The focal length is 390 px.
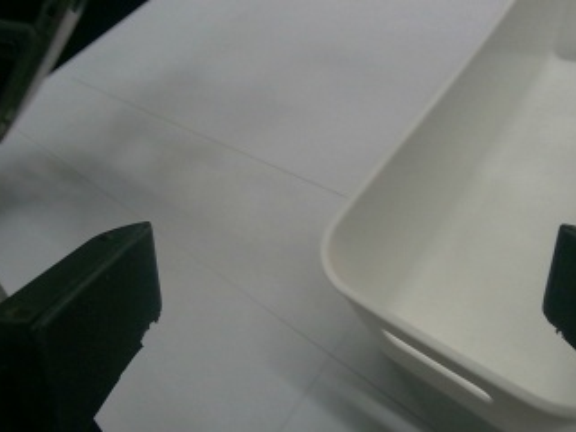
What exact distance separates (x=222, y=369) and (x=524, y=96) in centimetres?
26.6

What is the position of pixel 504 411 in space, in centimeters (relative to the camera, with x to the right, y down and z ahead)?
(7.3, 6.6, 12.6)

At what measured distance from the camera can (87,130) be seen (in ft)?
1.441

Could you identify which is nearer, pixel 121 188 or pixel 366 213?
pixel 366 213

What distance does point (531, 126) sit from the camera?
0.813 feet

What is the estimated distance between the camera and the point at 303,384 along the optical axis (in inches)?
8.28

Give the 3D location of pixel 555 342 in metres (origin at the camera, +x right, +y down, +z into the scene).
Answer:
(0.128, 0.061, 0.178)

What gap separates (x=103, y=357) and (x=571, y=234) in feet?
0.315

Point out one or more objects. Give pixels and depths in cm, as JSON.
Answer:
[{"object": "phone case", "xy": [29, 69], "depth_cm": 24.9}]

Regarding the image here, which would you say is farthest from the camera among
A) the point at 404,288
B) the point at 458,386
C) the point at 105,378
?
the point at 404,288

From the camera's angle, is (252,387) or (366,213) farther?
(252,387)

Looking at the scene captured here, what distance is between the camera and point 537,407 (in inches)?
3.52

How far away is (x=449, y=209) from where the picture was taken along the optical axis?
0.761ft

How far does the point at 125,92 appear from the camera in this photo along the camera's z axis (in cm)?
46.2

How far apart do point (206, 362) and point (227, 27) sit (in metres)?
0.396

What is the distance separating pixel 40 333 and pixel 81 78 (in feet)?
1.792

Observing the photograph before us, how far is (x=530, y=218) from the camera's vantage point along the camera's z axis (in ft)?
0.704

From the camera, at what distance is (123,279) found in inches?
3.02
